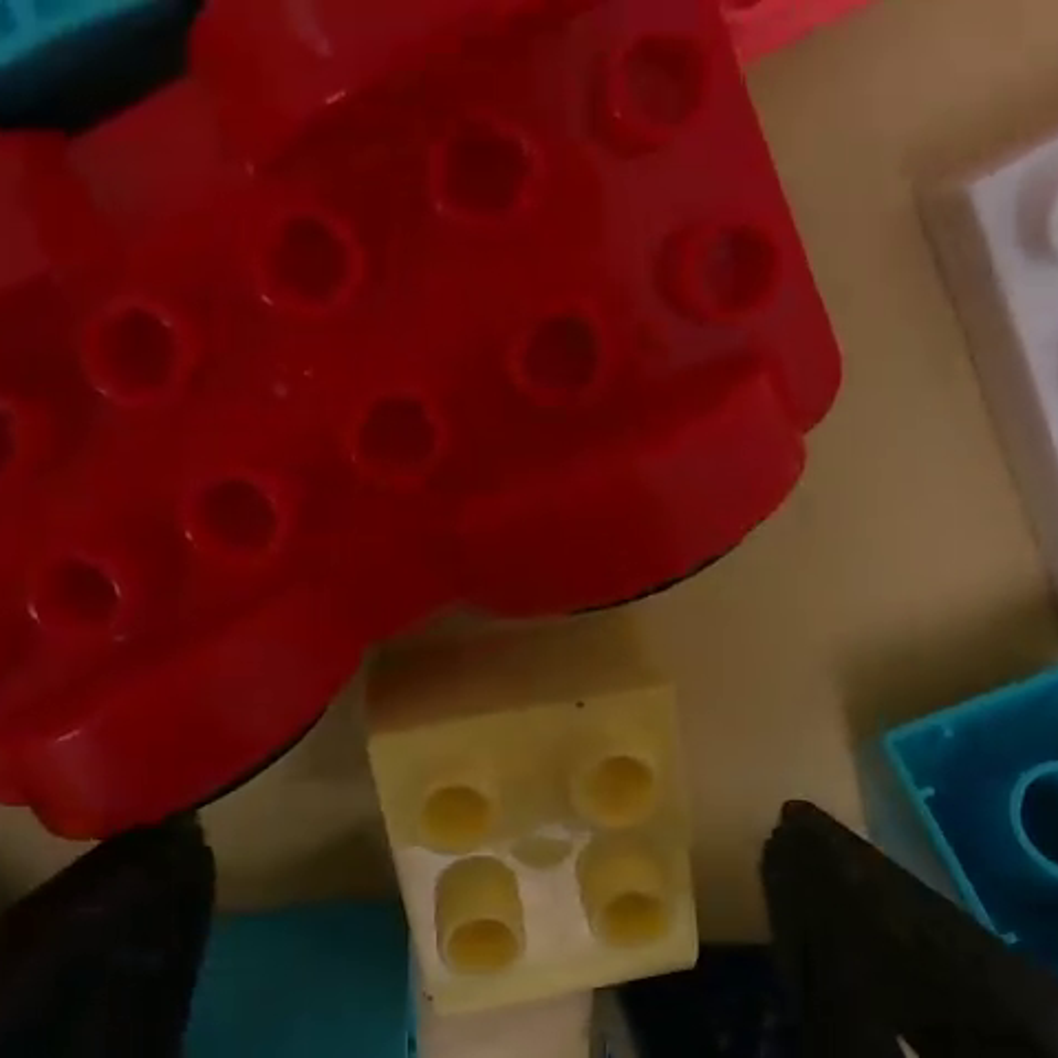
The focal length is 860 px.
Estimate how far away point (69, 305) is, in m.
0.07
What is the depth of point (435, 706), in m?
0.09
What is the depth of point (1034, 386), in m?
0.10
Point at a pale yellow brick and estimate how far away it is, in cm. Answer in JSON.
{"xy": [541, 829], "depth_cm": 9.2}
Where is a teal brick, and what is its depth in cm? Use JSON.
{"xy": [1054, 814], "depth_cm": 10.4}
